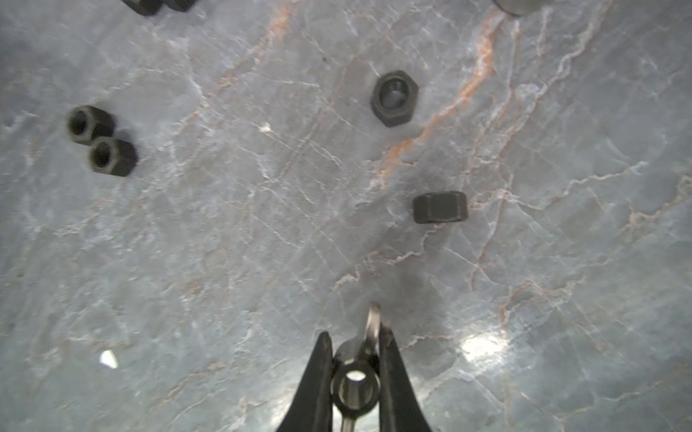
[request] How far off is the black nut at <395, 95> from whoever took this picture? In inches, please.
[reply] 5 in
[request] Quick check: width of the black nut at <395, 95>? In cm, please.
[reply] 2 cm
